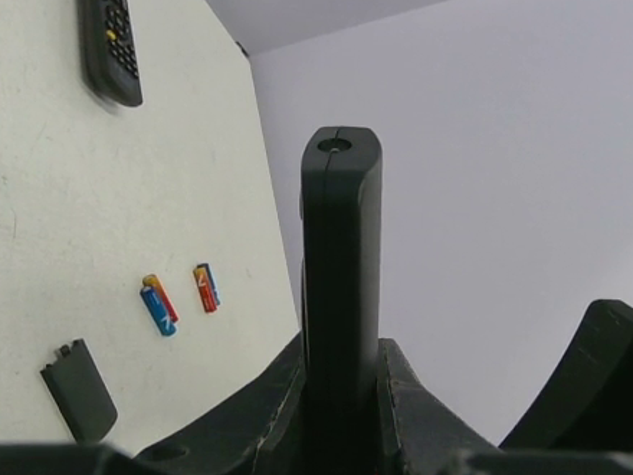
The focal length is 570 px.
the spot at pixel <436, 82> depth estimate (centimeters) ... 89.9
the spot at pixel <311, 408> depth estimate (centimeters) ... 10.0
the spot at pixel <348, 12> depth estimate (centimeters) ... 91.9
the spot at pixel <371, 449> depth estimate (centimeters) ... 10.5
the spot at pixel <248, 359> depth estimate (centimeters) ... 62.1
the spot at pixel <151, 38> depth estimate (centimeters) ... 58.8
